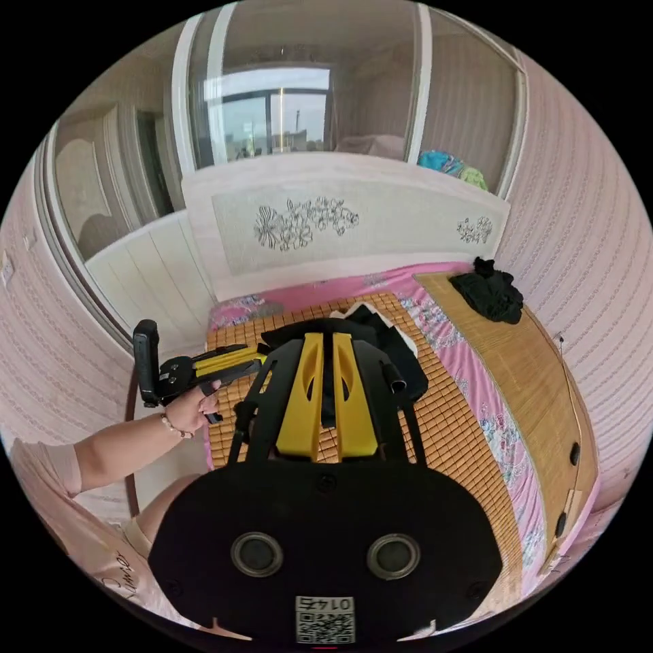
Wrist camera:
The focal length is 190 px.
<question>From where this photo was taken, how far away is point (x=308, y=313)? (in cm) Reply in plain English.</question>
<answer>70.1 centimetres from the camera.</answer>
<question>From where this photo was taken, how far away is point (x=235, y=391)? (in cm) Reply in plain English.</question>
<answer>46.8 centimetres from the camera.</answer>
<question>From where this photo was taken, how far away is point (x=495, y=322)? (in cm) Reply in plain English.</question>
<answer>74.6 centimetres from the camera.</answer>
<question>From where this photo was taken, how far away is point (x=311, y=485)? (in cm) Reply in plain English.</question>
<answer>4.5 centimetres from the camera.</answer>
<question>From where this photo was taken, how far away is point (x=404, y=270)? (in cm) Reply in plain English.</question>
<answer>91.1 centimetres from the camera.</answer>
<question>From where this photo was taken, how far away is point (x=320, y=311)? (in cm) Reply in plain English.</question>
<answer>72.0 centimetres from the camera.</answer>
